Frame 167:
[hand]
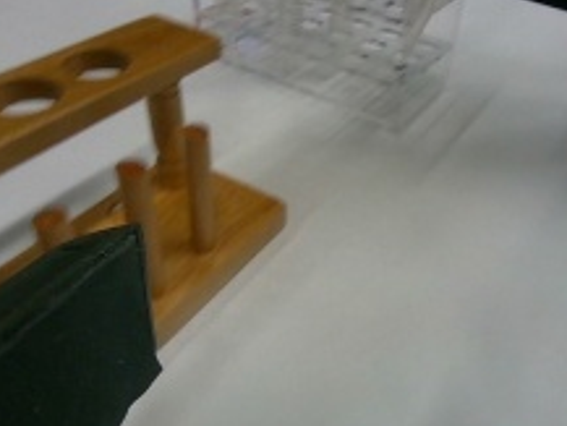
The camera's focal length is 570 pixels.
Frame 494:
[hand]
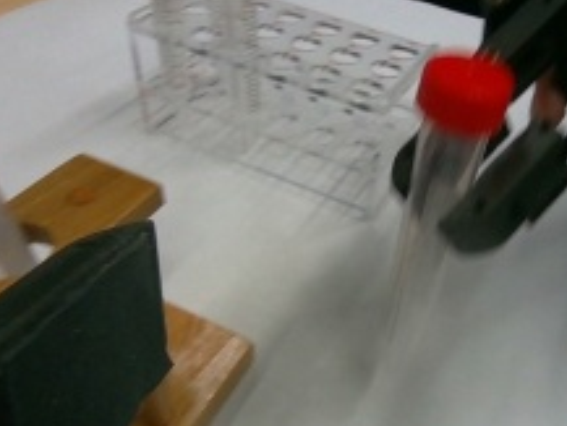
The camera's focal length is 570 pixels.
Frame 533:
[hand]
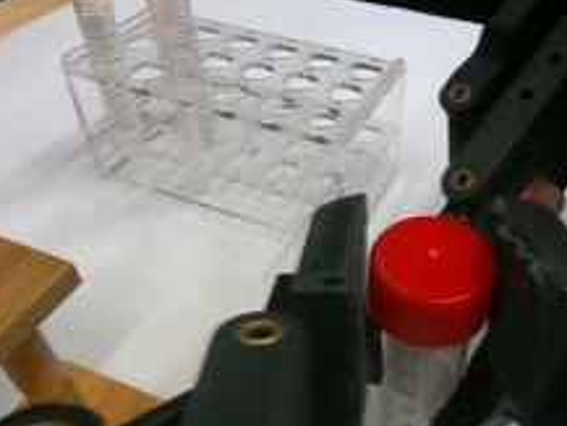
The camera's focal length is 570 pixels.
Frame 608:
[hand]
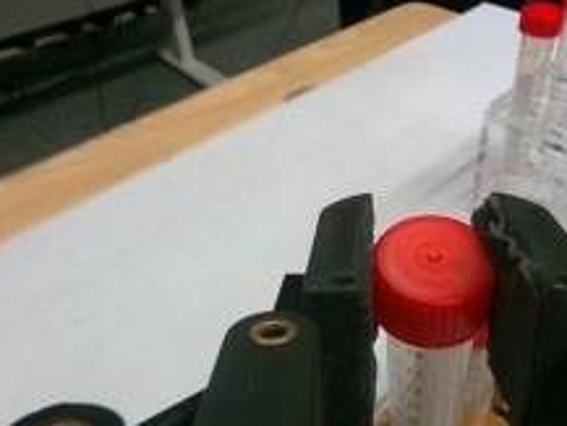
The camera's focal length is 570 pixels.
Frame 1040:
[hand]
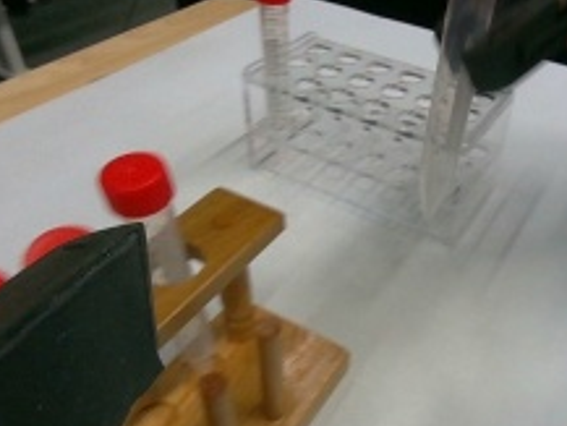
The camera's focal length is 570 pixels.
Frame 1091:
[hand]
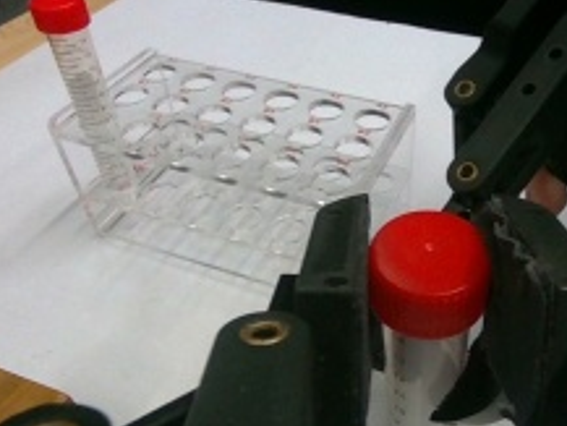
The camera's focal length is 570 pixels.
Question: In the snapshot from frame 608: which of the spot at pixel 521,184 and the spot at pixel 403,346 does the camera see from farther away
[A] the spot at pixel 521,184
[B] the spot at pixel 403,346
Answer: A

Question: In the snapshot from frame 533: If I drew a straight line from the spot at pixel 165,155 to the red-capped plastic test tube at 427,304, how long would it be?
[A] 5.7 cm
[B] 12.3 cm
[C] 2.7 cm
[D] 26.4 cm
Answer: D

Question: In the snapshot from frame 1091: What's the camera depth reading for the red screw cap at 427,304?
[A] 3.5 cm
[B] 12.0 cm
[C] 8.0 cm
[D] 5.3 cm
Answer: C

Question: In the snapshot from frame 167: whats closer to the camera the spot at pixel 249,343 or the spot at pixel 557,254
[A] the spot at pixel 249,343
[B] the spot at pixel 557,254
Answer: A

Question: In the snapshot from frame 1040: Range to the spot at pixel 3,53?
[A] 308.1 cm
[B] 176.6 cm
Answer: B

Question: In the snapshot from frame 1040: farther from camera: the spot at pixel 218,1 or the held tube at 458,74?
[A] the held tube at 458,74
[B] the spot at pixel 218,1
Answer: B

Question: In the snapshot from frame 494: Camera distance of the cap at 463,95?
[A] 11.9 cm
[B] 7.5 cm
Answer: A

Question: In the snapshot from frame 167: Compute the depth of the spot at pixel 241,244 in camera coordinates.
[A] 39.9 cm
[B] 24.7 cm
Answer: B

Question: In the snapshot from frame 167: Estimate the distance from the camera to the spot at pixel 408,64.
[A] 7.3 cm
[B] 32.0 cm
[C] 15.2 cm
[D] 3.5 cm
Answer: B

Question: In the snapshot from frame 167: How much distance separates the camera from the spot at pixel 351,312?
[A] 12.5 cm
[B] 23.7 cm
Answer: B

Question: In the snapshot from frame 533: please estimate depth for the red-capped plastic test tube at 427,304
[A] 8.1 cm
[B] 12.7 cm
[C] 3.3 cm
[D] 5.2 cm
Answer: A

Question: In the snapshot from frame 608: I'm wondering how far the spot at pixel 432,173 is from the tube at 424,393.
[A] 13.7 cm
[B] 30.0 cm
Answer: B

